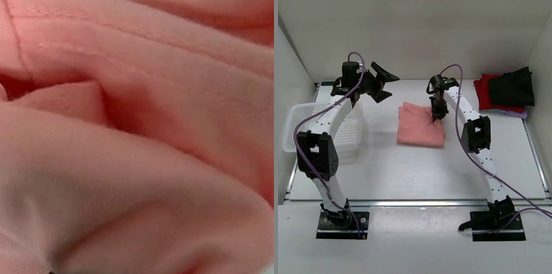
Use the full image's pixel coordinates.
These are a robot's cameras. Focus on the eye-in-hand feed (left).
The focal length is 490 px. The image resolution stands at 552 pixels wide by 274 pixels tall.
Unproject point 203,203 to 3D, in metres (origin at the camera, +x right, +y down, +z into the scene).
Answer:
(0.013, 0.014, 0.098)

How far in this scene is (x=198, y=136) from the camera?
4.31 inches

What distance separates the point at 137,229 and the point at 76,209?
0.013 metres

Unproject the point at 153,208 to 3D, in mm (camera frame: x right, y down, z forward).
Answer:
(3, 15, 99)

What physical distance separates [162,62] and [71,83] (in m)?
0.022

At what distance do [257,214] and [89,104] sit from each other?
0.149 feet

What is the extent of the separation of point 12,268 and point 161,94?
0.290 ft

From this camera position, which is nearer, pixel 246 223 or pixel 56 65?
pixel 246 223

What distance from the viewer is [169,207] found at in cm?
9.8

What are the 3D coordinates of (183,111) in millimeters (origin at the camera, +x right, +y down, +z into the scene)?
(10, -5, 110)

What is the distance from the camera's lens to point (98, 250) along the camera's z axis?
10.0cm

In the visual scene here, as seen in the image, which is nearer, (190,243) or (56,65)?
(190,243)

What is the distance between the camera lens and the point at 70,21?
0.115 m

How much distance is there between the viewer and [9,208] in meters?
0.107

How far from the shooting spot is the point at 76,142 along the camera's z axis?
0.326ft

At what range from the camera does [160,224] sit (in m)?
0.098

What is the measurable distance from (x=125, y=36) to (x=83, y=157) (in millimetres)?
30

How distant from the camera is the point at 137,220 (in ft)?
0.326

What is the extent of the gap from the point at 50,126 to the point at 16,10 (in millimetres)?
32

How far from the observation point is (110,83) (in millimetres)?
116
